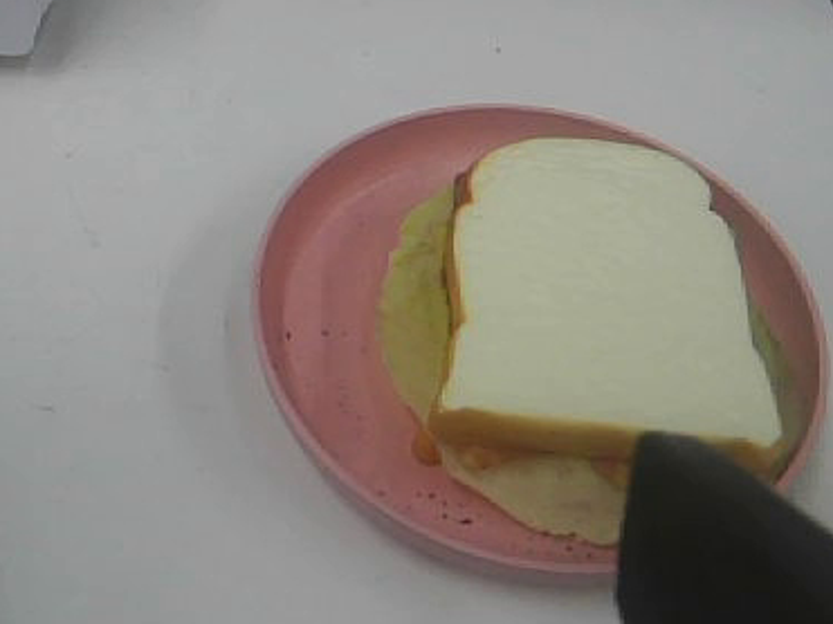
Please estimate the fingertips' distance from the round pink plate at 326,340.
30.6 cm
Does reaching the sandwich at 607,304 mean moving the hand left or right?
right
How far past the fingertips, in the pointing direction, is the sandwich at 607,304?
24.5 cm
